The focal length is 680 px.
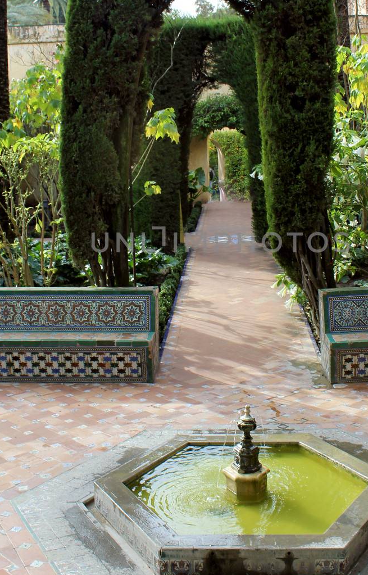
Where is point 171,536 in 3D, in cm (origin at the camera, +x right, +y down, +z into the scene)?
(-5, 102, 289)

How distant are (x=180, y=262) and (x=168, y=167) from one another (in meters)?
1.84

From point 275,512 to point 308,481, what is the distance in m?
0.35

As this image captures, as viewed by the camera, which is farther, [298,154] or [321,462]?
[298,154]

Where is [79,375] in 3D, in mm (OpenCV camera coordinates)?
(-841, 702, 5595)

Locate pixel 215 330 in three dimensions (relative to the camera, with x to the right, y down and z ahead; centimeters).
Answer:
(33, 44, 708)

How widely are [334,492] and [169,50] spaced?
9.64m

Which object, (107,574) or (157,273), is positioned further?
(157,273)

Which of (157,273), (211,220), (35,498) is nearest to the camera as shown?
(35,498)

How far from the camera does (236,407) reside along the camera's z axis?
4.85m

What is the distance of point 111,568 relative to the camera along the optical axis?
2.92 meters

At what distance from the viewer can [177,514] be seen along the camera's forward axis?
3.20m

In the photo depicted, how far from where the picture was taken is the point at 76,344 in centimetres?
556

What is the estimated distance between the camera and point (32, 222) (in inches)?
511

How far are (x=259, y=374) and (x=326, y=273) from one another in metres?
1.02

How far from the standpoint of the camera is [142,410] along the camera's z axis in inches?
191

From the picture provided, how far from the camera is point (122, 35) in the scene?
209 inches

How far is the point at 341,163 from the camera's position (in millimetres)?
5682

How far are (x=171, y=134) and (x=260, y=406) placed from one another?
8.41ft

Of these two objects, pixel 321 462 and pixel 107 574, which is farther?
pixel 321 462

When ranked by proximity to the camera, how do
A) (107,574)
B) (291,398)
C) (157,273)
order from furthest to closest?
(157,273) → (291,398) → (107,574)

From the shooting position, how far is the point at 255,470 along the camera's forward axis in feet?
10.8

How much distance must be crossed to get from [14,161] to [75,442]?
3.27 m
